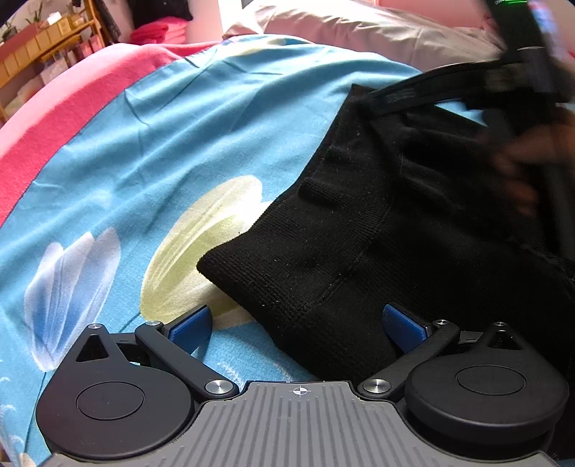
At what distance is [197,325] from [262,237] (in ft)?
0.243

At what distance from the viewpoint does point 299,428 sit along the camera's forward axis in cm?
4.9

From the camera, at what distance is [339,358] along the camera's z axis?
0.417ft

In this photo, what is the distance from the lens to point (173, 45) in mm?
312

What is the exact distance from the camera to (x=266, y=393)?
0.062 metres

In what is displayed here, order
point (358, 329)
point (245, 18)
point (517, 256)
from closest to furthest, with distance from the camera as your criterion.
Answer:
1. point (358, 329)
2. point (517, 256)
3. point (245, 18)

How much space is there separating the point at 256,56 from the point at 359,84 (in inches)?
6.48

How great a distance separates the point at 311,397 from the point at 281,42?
1.566ft

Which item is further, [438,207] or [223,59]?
[223,59]

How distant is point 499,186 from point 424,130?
0.306ft

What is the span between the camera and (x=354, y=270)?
160mm

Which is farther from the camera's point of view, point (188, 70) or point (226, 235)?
point (188, 70)

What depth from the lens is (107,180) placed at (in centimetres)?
21.6

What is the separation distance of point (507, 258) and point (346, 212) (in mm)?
133

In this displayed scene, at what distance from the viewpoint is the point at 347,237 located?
0.566ft

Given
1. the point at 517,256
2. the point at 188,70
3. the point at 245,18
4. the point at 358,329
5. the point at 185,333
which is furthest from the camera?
the point at 245,18

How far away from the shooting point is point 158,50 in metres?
0.283

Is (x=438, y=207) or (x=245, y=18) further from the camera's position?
(x=245, y=18)

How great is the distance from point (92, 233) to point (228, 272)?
0.141 m

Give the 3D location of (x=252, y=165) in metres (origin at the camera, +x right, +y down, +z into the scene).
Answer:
(-0.039, -0.066, 0.220)

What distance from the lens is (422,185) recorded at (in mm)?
199

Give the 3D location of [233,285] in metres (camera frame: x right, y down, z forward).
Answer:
(-0.036, 0.024, 0.145)

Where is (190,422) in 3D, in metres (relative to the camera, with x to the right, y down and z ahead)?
(-0.025, 0.042, 0.048)
